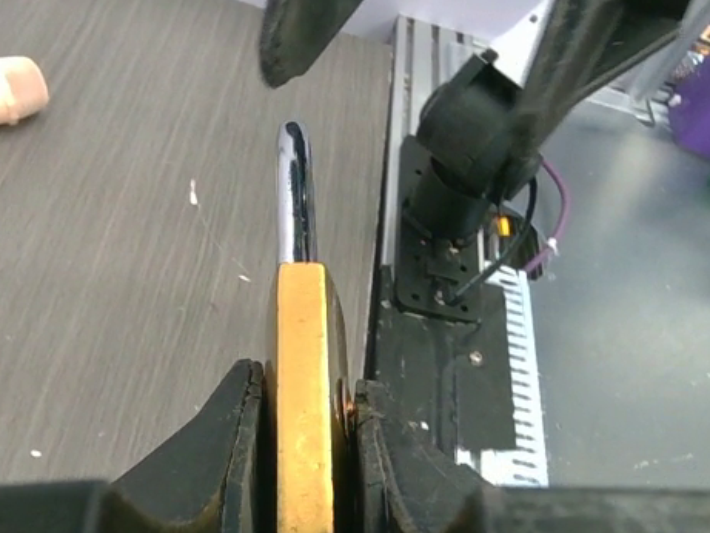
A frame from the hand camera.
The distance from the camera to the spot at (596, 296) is 23 in.
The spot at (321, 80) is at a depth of 26 in.
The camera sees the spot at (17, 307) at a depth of 17 in.
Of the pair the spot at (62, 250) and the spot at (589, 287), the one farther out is the spot at (589, 287).
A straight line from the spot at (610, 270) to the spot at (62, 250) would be 18 in long.
